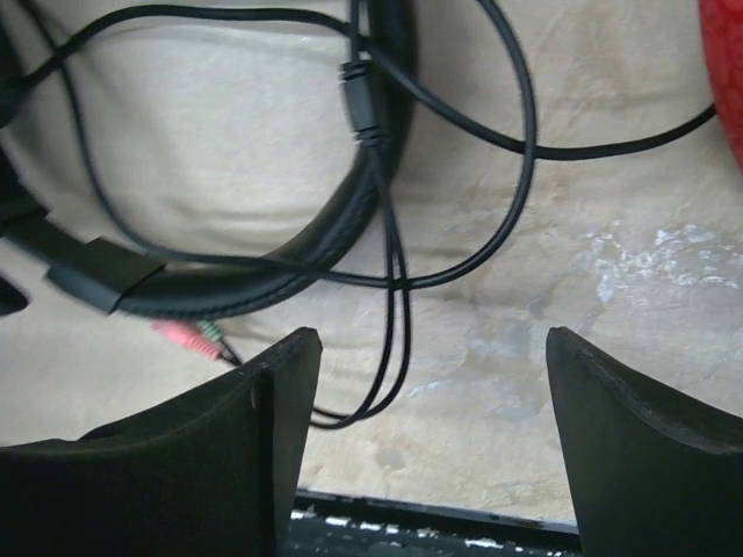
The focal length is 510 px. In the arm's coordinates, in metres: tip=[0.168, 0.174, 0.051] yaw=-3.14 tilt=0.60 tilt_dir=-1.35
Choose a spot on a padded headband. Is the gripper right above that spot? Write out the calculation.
Padded headband: at (118, 279)
Where the gripper would land: (451, 289)
Gap right in the picture ≈ -0.108 m
Gap up in the picture ≈ 0.011 m
Picture right, in the arm's axes = (cos(yaw), sin(yaw)) = (cos(-3.14), sin(-3.14)) = (-1.000, -0.002)
Picture up, in the arm's axes = (-sin(yaw), cos(yaw)) = (0.002, -1.000)
Move = gap right × picture right + gap up × picture up = -0.108 × (-1.000, -0.002) + 0.011 × (0.002, -1.000) = (0.108, -0.011) m
Target = tip + move = (0.168, 0.174) + (0.108, -0.011) = (0.276, 0.163) m
Distance to move = √(0.108² + (-0.011)²) = 0.109 m
Lined up (within 0.02 m)? 0.109 ≥ 0.02, so no
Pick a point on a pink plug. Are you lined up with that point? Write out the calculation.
Pink plug: at (201, 345)
Where the gripper would land: (451, 289)
Gap right in the picture ≈ -0.103 m
Gap up in the picture ≈ -0.027 m
Picture right, in the arm's axes = (cos(yaw), sin(yaw)) = (cos(-3.14), sin(-3.14)) = (-1.000, -0.002)
Picture up, in the arm's axes = (-sin(yaw), cos(yaw)) = (0.002, -1.000)
Move = gap right × picture right + gap up × picture up = -0.103 × (-1.000, -0.002) + (-0.027) × (0.002, -1.000) = (0.103, 0.027) m
Target = tip + move = (0.168, 0.174) + (0.103, 0.027) = (0.271, 0.201) m
Distance to move = √(0.103² + 0.027²) = 0.106 m
Lined up (within 0.02 m)? 0.106 ≥ 0.02, so no
